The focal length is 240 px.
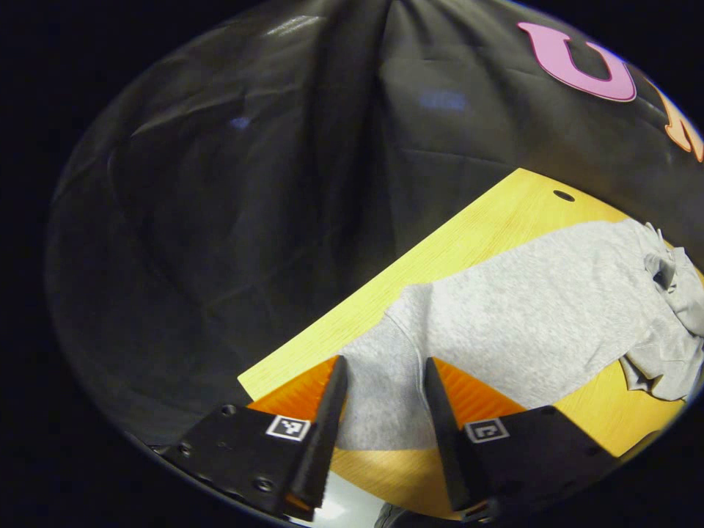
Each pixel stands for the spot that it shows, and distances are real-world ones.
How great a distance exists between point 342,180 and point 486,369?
0.554 m

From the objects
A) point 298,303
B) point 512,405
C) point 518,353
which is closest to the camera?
point 512,405

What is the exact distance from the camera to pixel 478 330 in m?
0.154

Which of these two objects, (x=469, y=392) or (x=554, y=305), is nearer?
(x=469, y=392)

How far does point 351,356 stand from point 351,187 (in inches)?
21.06

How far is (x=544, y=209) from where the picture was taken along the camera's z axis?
30.4 cm

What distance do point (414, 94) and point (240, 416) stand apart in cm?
74.9

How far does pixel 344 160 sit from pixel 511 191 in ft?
1.303

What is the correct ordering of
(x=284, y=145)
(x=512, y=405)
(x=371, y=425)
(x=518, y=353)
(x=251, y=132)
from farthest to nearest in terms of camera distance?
(x=284, y=145)
(x=251, y=132)
(x=518, y=353)
(x=371, y=425)
(x=512, y=405)

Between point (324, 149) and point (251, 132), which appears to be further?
point (324, 149)

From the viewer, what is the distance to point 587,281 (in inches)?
6.19

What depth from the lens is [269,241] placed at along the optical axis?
1.613 ft

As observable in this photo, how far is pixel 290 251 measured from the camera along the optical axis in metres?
0.537

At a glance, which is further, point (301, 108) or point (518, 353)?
point (301, 108)

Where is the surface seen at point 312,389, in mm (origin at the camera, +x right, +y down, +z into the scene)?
(-23, 72, 103)

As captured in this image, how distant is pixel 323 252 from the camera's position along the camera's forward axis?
1.988 feet

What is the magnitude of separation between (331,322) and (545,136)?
67.4cm

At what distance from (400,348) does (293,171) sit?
449 millimetres

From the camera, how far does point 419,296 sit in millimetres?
185

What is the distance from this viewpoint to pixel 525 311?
155 millimetres

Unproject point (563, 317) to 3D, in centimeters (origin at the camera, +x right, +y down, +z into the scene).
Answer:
(18.3, 5.5, 13.8)

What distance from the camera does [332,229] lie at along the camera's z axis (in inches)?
23.60

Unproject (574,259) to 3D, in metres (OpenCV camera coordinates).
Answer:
(0.259, -0.007, 0.183)
